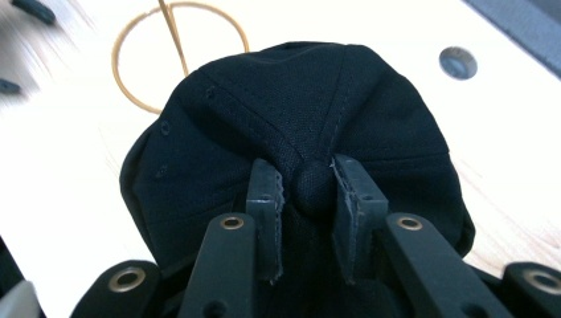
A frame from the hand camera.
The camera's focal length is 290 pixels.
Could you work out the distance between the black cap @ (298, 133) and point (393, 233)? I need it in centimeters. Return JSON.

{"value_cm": 5.1}

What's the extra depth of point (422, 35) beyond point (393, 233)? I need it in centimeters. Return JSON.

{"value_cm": 30.5}

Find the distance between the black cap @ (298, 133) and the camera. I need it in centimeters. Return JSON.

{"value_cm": 10.5}

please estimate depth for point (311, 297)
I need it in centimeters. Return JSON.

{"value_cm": 9.6}

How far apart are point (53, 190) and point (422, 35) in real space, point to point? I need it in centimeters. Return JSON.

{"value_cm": 46.3}

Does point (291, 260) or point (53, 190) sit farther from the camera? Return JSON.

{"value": "point (53, 190)"}

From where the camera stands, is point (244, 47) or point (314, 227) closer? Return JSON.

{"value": "point (314, 227)"}

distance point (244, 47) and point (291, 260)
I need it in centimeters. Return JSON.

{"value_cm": 30.8}

